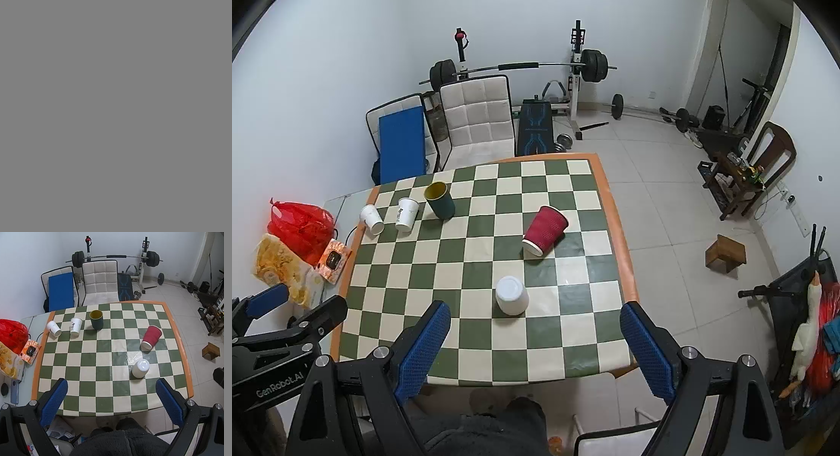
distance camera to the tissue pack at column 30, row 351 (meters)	0.527
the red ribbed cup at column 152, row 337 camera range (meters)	0.546
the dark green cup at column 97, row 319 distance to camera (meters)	0.563
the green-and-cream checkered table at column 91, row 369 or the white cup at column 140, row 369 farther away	green-and-cream checkered table
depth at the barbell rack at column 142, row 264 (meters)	1.684
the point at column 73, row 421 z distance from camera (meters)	0.934
